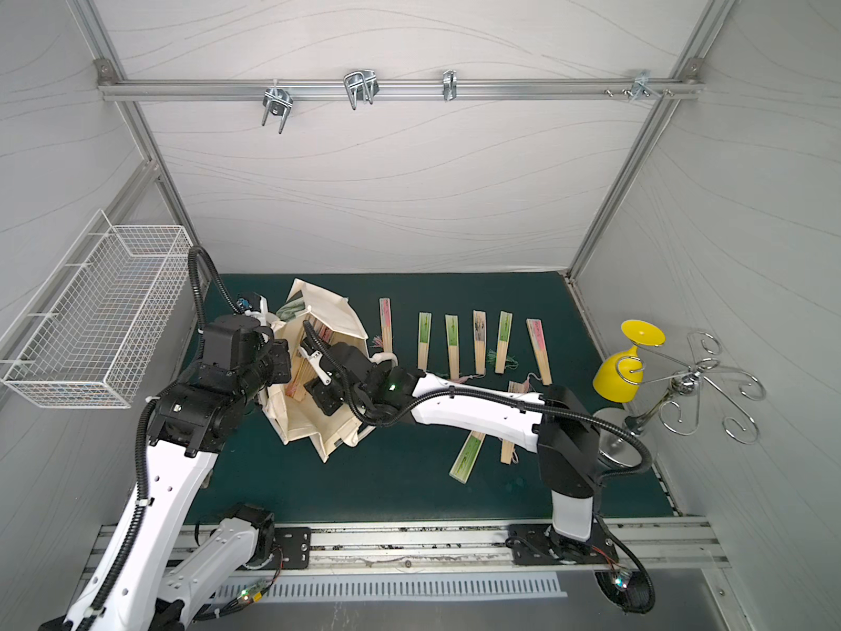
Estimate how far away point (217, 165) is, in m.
0.97
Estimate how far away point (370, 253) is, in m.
1.14
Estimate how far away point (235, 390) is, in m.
0.48
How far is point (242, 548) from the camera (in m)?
0.60
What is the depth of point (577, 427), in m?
0.52
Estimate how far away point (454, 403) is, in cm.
54.0
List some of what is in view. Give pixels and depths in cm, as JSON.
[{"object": "bamboo folding fan held", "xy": [424, 319], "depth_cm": 112.4}, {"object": "white wire basket", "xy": [138, 276], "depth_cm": 79.2}, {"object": "yellow plastic wine glass", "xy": [617, 377], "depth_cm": 68.7}]
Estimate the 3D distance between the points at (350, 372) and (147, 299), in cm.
37.1
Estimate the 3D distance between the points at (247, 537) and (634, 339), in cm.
77.9
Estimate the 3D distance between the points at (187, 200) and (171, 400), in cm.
77.6
